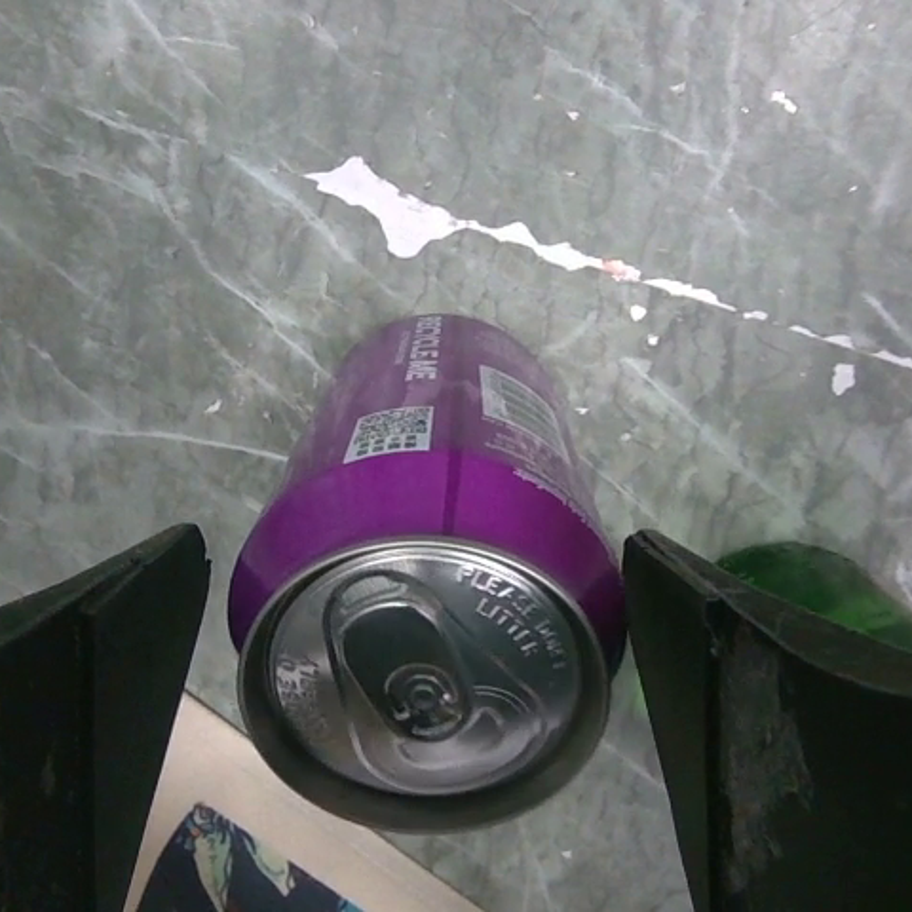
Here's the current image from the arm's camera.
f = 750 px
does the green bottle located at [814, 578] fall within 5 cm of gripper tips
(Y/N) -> N
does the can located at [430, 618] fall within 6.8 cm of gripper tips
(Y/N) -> Y
